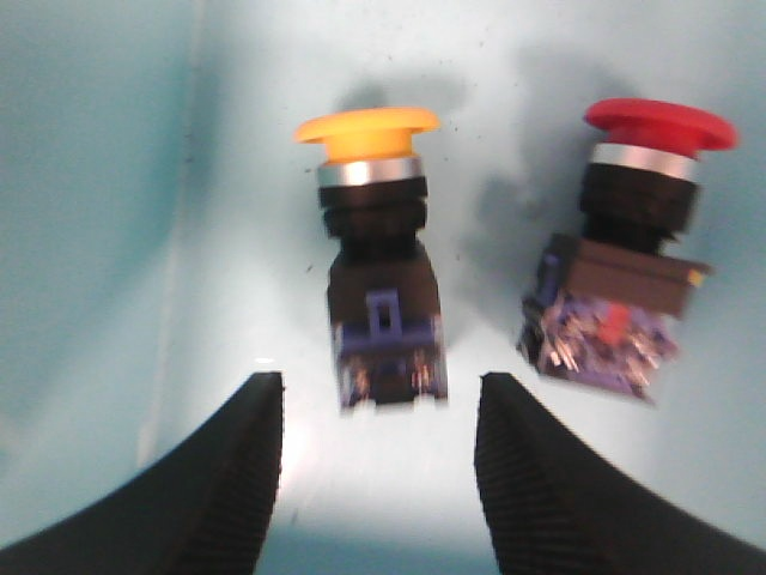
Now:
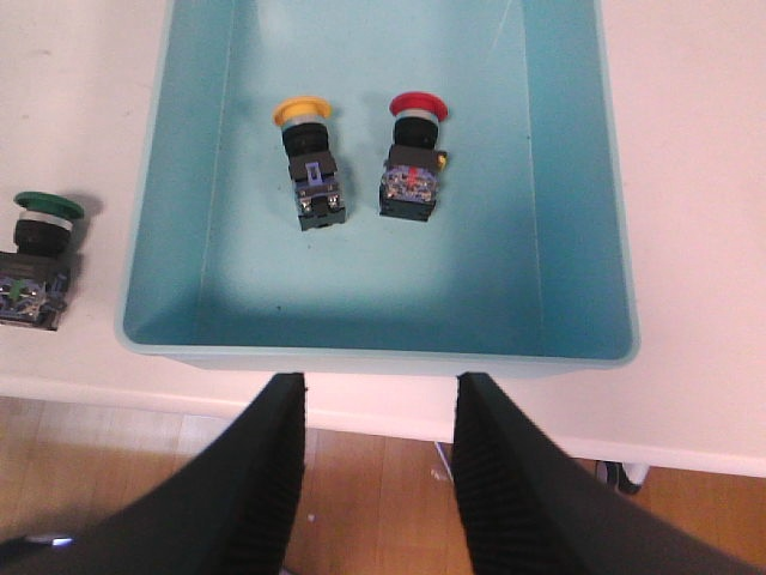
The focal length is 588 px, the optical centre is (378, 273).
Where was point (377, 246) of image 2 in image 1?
hidden
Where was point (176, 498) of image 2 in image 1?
on the gripper
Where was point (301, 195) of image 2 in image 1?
[349, 363]
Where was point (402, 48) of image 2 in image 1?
out of view
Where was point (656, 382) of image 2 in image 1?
out of view
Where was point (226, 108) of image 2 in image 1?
[211, 63]
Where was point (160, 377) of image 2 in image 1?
out of view
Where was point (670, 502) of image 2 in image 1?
hidden
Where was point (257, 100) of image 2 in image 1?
[280, 46]
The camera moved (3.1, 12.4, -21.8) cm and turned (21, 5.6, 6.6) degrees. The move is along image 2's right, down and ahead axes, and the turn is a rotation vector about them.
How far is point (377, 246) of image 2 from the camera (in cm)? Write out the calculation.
Match in image 1: hidden, so can't triangulate
Estimated depth ≈ 38.2 cm
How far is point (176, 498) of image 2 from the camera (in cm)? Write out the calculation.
Match in image 1: it moves with the camera, so can't triangulate
Estimated depth ≈ 7.1 cm
